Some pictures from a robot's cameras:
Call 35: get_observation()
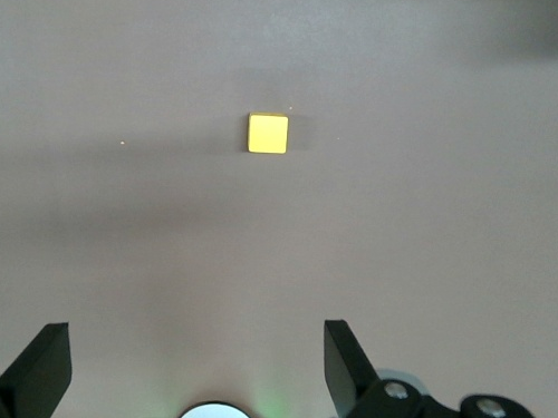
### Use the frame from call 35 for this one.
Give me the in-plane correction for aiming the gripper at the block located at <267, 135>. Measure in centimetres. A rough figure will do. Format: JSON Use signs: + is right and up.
{"right_cm": 7, "up_cm": 6}

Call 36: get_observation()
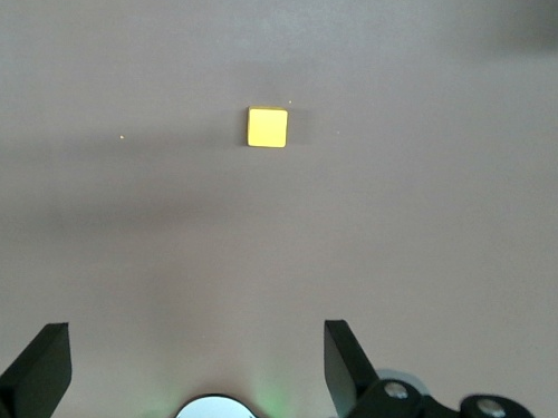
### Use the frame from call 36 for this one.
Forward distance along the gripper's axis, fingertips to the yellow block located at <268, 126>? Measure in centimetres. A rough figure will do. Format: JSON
{"answer_cm": 42}

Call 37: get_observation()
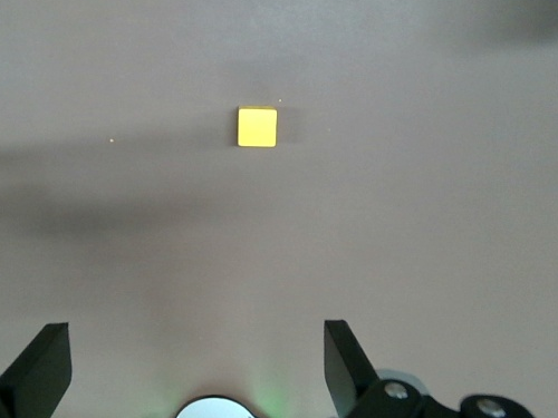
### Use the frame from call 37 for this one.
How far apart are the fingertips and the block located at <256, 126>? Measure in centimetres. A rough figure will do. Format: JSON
{"answer_cm": 43}

